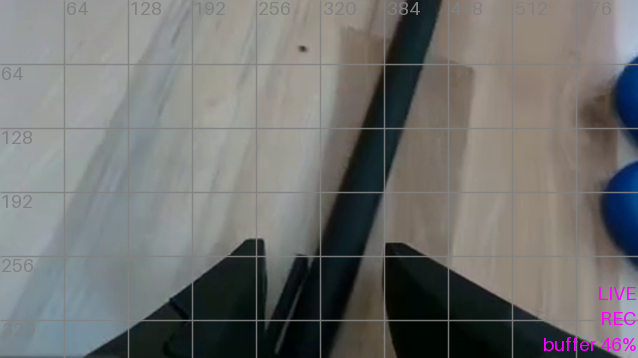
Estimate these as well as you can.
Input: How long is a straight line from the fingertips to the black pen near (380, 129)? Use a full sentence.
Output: Measured from the fingertips, the black pen near (380, 129) is 3.2cm away.
